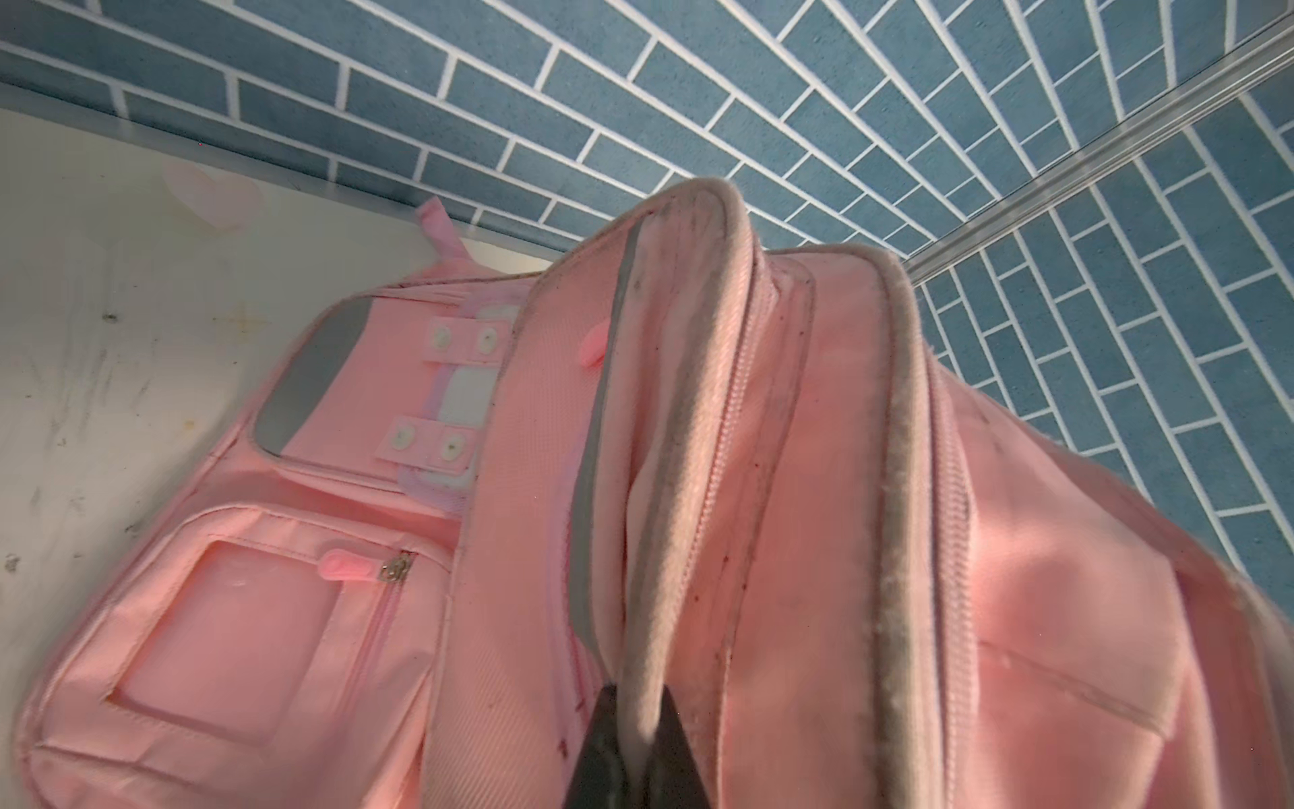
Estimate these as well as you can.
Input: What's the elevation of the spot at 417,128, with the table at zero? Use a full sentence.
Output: Relative to the table, the height of the spot at 417,128 is 0.058 m.
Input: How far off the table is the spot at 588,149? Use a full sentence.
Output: The spot at 588,149 is 0.105 m above the table.
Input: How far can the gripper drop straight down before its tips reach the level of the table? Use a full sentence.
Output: To bring its tips level with the table, the hand must descend 0.283 m.
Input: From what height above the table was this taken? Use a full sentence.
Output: The lens's height over the table is 0.370 m.
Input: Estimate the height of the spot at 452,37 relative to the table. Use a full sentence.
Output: Relative to the table, the height of the spot at 452,37 is 0.137 m.
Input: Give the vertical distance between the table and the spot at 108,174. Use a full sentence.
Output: Measured up from the table, the spot at 108,174 is at 0.000 m.
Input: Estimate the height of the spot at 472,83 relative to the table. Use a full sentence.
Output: Measured up from the table, the spot at 472,83 is at 0.113 m.
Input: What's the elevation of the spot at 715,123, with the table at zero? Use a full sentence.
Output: Relative to the table, the height of the spot at 715,123 is 0.181 m.
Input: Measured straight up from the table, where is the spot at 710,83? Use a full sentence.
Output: The spot at 710,83 is 0.205 m above the table.
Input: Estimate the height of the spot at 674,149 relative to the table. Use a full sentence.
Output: Relative to the table, the height of the spot at 674,149 is 0.143 m.
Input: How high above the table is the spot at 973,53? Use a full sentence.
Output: Relative to the table, the height of the spot at 973,53 is 0.342 m.
